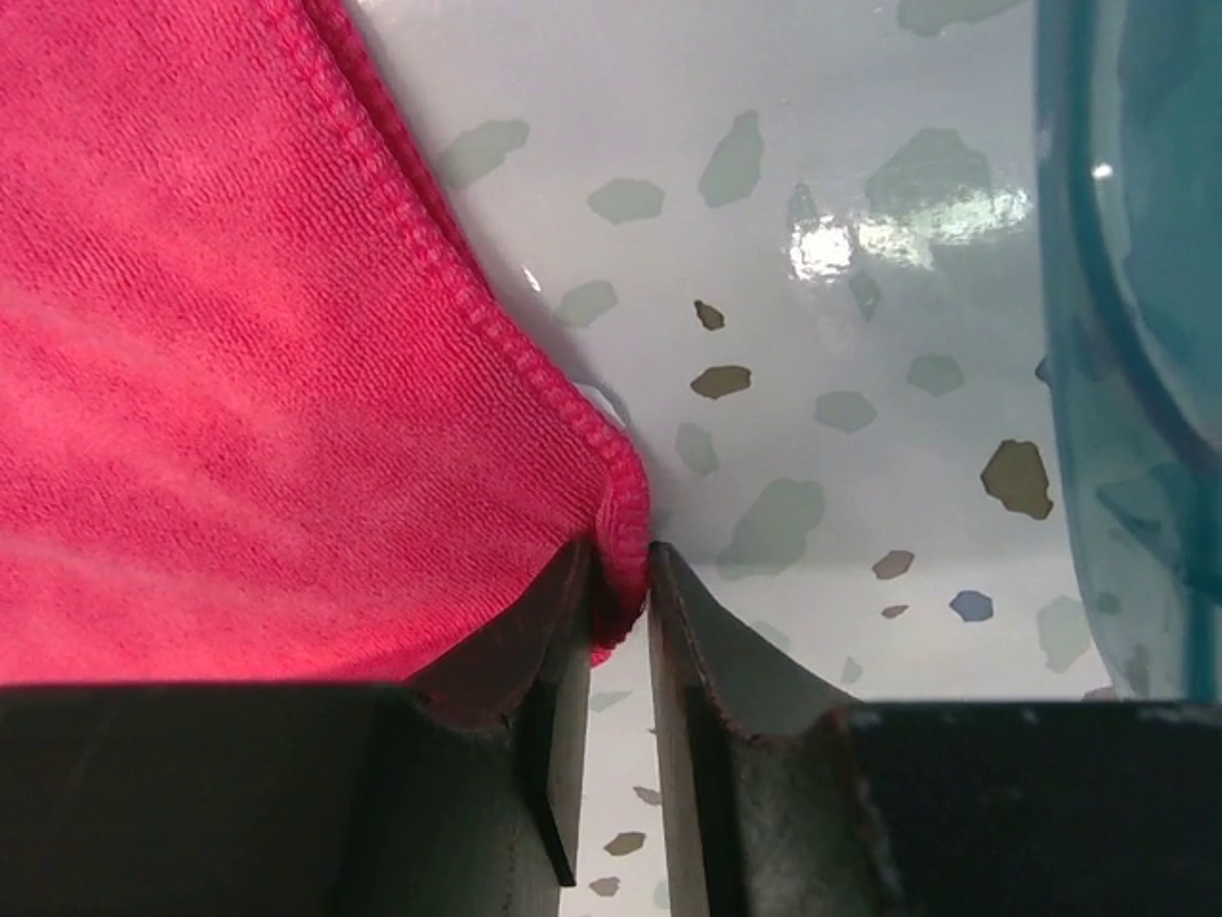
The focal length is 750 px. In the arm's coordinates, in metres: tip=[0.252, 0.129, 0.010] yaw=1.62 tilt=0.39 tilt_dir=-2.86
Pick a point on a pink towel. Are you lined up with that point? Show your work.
Pink towel: at (291, 457)
Spot straight below the gripper: (619, 560)
Error right in the image ≈ -0.064 m
Error up in the image ≈ 0.020 m
Image right, in the arm's axes = (cos(yaw), sin(yaw)) = (cos(1.62), sin(1.62)) = (-0.049, 0.999)
Image up, in the arm's axes = (-sin(yaw), cos(yaw)) = (-0.999, -0.049)
Move = error right × image right + error up × image up = -0.064 × (-0.049, 0.999) + 0.020 × (-0.999, -0.049) = (-0.017, -0.065) m
New position = tip + move = (0.252, 0.129) + (-0.017, -0.065) = (0.235, 0.064) m
Length of the move = √((-0.017)² + (-0.065)²) = 0.067 m
Lined up (within 0.02 m)? 0.067 ≥ 0.02, so no
